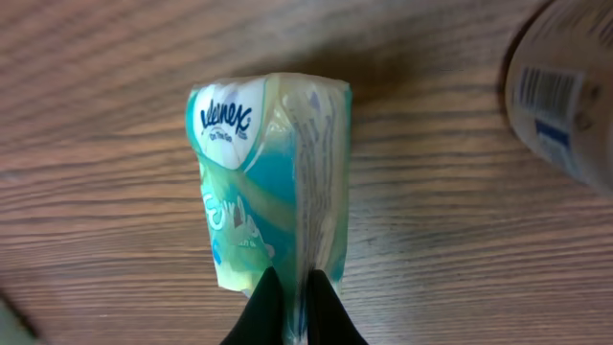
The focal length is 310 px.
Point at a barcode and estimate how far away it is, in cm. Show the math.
Position in the image: (550, 87)
Endpoints: (542, 113), (553, 71)
Span in pixels = sqrt((553 - 542)^2 + (113 - 71)^2) = 43 px
Physical span: about 1.2 cm
Depth = focal length * physical span / span in pixels = 310 * 1.2 / 43 = 8.7 cm
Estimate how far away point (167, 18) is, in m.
0.12
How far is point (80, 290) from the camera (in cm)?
20.0
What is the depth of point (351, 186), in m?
0.14
